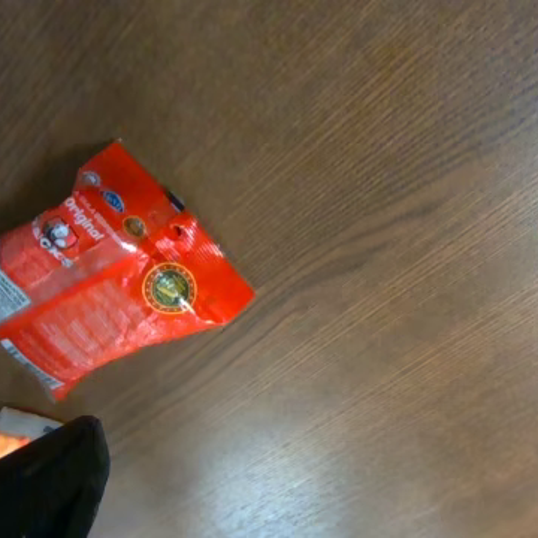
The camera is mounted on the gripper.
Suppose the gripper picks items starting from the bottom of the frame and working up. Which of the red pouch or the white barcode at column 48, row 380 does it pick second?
the red pouch

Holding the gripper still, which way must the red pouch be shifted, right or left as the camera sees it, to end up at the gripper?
right

